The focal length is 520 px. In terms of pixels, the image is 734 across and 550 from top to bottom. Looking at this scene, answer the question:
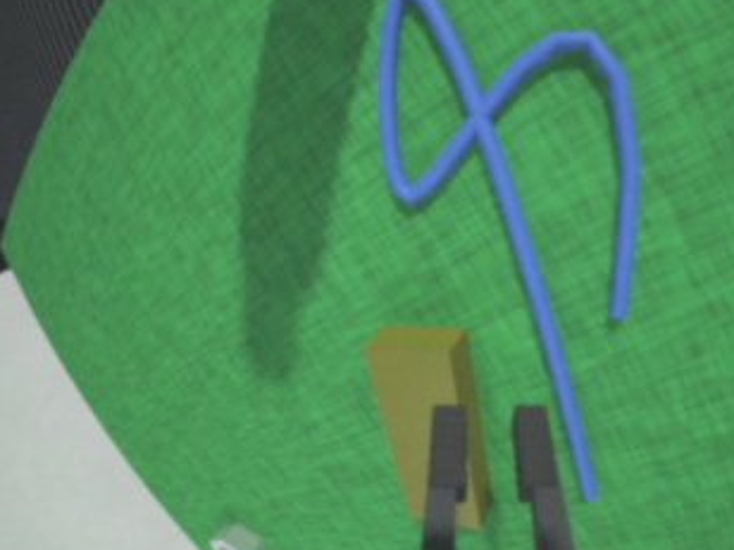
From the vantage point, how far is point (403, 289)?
193 mm

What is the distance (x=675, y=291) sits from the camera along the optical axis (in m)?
0.142

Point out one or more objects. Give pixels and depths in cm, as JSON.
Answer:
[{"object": "nut", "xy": [241, 546], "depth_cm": 32.8}, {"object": "block", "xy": [406, 401], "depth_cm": 18.9}]

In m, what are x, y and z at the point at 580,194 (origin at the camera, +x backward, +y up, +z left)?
(-0.148, 0.025, -0.065)

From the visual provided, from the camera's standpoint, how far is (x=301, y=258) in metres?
0.212

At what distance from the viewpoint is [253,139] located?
0.663 feet

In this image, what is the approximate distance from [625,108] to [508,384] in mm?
109

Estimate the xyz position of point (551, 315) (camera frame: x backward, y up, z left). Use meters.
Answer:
(-0.163, -0.014, -0.061)

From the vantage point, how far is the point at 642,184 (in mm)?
137

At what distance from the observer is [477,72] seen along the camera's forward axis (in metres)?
0.149

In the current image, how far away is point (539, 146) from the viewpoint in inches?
5.84

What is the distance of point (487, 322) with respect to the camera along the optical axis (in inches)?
7.12
